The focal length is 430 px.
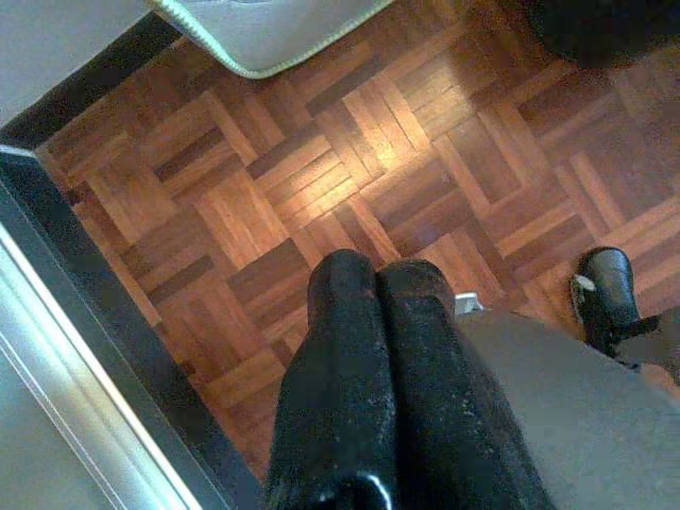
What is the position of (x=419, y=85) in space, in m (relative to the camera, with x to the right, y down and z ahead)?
(0.111, -0.243, 0.625)

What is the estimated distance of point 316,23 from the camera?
1.783 ft

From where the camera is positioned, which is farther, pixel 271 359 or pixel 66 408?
pixel 271 359

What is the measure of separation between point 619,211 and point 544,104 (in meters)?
0.19

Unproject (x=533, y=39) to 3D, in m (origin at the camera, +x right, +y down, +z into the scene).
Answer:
(0.269, -0.301, 0.605)

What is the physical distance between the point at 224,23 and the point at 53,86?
12.78 inches

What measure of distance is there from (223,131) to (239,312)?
28.1 cm

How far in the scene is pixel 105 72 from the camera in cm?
62.8

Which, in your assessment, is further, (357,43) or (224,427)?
(224,427)

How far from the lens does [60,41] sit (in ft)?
1.73

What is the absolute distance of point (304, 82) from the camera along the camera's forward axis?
63.8 cm

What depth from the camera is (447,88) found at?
62.2cm

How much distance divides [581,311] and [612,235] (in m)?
0.12

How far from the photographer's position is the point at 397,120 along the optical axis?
63.3cm

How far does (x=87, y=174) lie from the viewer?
0.68 m

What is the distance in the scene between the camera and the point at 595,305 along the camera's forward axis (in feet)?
2.01

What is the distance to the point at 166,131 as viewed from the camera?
0.67m

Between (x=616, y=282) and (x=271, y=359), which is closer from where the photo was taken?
(x=616, y=282)

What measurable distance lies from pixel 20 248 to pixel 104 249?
117 mm

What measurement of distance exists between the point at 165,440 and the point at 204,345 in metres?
0.15

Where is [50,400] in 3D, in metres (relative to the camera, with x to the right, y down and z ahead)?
(-0.374, 0.187, 0.555)
